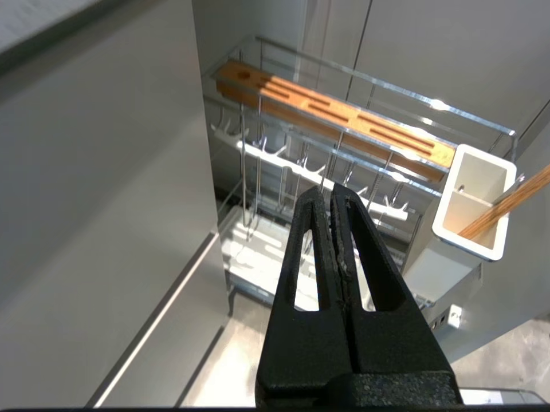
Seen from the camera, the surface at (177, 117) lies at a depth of 36 centimetres.
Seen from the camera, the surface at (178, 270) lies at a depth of 49 centimetres.
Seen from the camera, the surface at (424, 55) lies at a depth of 58 centimetres.
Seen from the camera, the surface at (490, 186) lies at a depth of 48 centimetres.
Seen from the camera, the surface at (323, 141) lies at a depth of 55 centimetres.
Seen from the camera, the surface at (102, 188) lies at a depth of 30 centimetres.
